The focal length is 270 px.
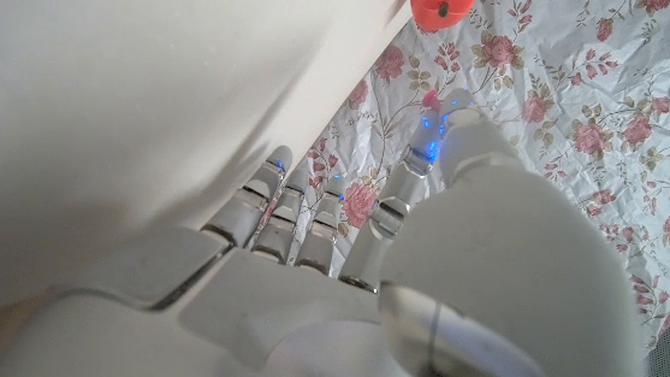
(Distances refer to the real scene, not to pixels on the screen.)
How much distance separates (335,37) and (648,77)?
0.71m

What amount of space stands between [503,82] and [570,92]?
0.421 feet

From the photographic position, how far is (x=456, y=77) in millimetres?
541

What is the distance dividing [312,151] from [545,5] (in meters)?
0.51

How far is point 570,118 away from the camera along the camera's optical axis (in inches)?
21.11

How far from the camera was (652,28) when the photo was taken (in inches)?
21.13

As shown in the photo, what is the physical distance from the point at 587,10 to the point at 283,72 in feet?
2.27

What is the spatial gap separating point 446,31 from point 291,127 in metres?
0.48

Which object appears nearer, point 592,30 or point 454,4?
point 454,4

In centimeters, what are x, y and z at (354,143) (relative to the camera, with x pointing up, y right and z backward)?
(8.1, 3.9, -54.6)

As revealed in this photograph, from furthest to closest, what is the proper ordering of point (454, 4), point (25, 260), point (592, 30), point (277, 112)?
point (592, 30) → point (454, 4) → point (277, 112) → point (25, 260)

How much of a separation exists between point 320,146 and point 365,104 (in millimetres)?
119

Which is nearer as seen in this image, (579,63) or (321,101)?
(321,101)

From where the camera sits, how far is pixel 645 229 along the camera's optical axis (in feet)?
1.79

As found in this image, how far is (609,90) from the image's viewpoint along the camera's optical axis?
0.54 m

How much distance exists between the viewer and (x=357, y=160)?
0.55 m

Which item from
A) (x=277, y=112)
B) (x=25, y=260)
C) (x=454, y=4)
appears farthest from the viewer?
(x=454, y=4)

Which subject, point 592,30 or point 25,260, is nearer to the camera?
point 25,260

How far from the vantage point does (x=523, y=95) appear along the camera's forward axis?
0.54 meters

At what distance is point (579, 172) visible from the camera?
1.784 ft

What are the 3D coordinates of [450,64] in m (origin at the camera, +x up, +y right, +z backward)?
(0.222, 0.226, -0.543)

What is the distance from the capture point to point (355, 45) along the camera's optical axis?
0.23 meters

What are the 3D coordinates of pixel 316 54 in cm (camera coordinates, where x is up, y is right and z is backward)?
(7.3, -1.1, -16.4)
